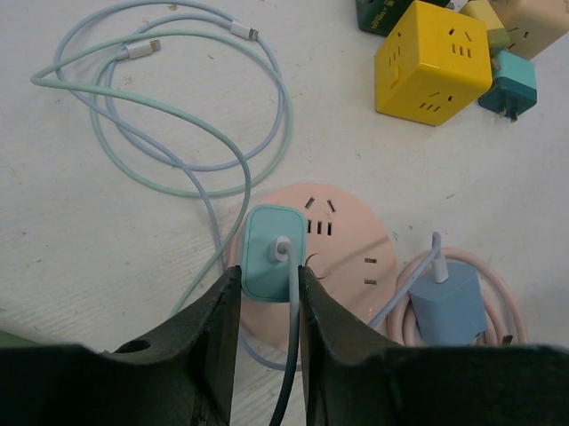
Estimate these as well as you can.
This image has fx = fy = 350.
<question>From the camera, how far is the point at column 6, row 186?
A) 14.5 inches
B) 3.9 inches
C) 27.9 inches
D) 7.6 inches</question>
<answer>D</answer>
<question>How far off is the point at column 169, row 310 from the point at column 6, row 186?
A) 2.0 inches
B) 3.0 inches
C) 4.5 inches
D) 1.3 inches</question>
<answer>C</answer>
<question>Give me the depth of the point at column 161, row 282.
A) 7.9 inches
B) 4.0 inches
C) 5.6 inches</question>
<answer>A</answer>
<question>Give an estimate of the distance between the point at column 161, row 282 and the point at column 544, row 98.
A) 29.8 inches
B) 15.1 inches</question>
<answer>B</answer>
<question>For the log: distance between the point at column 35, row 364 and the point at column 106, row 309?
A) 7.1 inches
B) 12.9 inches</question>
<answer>A</answer>
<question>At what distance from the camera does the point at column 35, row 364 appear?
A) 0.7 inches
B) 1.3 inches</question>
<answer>B</answer>
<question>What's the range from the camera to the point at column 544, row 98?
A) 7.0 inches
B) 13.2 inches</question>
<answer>B</answer>
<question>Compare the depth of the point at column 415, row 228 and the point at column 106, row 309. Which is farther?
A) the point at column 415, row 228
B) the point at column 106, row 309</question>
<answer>A</answer>
